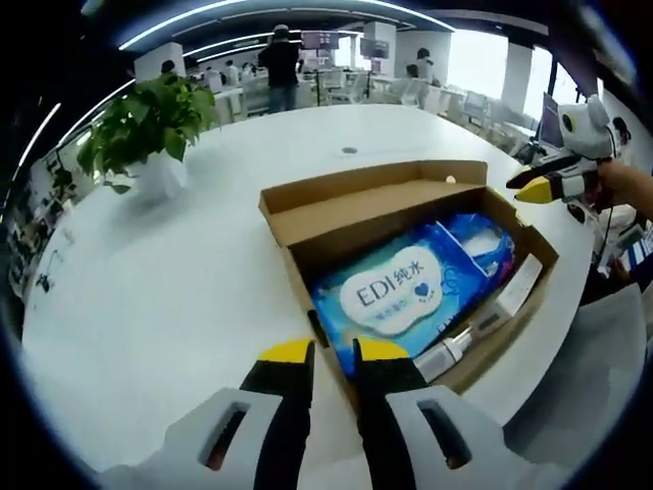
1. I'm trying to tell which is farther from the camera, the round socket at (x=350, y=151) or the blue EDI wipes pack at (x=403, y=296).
round socket
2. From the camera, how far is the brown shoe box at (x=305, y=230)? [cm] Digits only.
20.2
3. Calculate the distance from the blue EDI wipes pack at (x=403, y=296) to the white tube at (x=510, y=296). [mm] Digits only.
117
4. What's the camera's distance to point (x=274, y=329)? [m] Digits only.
0.211
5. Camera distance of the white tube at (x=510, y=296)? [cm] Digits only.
15.8
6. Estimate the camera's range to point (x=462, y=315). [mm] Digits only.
188
